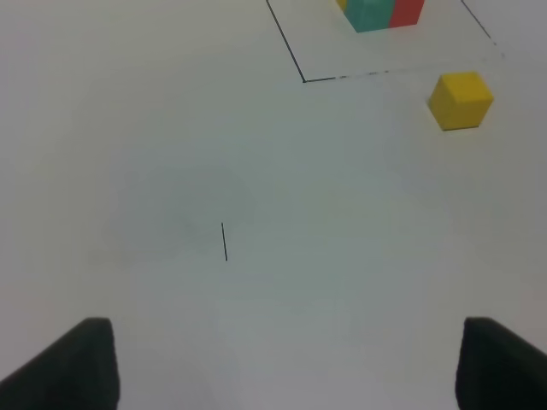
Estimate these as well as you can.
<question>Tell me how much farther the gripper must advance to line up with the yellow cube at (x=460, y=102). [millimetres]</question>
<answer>377 millimetres</answer>
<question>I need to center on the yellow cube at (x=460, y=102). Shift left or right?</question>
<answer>Right</answer>
